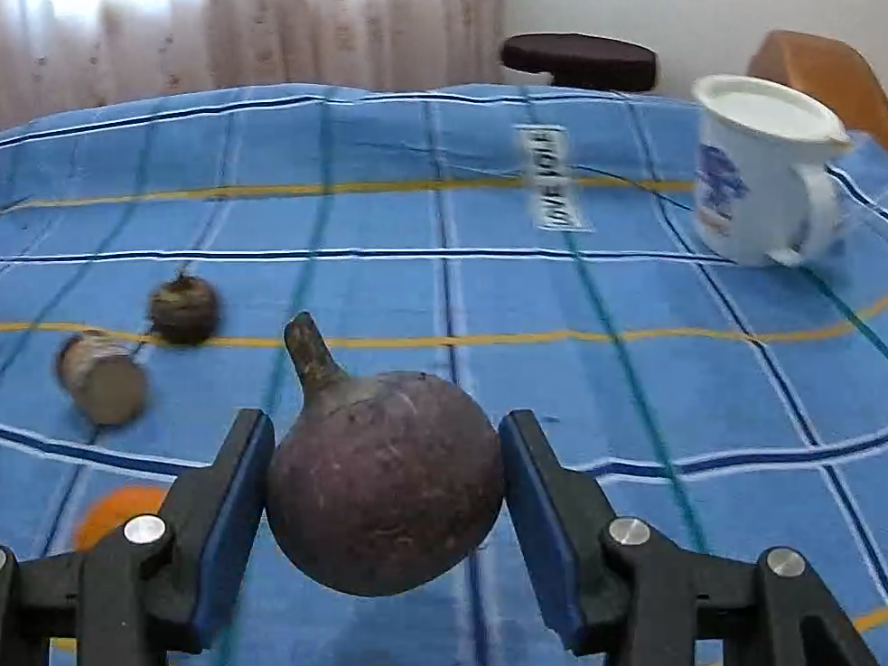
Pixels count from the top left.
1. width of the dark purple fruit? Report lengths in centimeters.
~4 centimeters
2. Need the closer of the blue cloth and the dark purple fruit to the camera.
the dark purple fruit
